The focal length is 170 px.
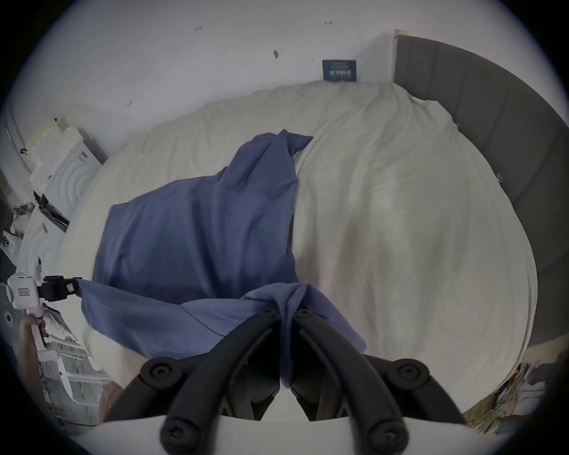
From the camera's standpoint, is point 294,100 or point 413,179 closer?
point 413,179

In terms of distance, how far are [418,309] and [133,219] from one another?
57.7cm

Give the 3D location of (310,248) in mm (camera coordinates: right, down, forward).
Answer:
(34, 28, 226)

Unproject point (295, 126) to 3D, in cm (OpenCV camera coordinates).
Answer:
(2.7, -25.7, 39.3)

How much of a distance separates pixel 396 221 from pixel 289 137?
0.800 feet

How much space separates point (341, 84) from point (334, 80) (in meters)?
0.142

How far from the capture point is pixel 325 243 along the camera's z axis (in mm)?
226

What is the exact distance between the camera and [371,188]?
252 mm

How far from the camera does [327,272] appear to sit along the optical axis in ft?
0.688

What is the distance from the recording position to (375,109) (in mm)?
382

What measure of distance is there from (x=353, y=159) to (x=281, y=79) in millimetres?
769

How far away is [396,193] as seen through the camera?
239 mm

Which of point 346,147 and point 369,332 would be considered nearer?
point 369,332

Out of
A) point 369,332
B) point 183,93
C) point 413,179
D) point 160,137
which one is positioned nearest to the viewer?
point 369,332

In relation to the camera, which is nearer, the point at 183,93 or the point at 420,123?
the point at 420,123

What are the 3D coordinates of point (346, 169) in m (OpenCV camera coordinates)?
(0.107, -0.100, 0.277)

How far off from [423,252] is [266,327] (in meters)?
0.234

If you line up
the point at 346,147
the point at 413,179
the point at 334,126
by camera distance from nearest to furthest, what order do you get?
the point at 413,179 < the point at 346,147 < the point at 334,126

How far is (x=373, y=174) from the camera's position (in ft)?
0.861

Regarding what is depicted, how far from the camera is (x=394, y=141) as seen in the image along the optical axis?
0.292 meters

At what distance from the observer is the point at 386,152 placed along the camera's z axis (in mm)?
281

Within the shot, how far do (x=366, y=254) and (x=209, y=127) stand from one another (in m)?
0.604

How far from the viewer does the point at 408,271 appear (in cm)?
18.6
